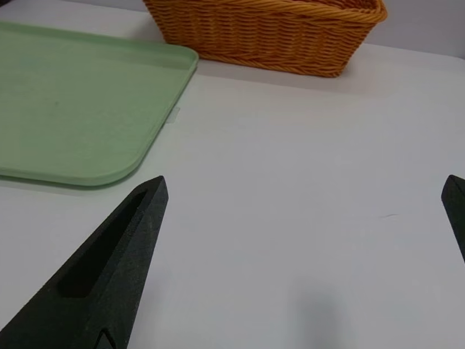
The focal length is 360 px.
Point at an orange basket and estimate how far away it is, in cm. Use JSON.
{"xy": [298, 37], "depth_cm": 41.4}
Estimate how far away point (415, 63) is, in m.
0.541
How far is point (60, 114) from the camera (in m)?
0.324
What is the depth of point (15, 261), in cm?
21.0
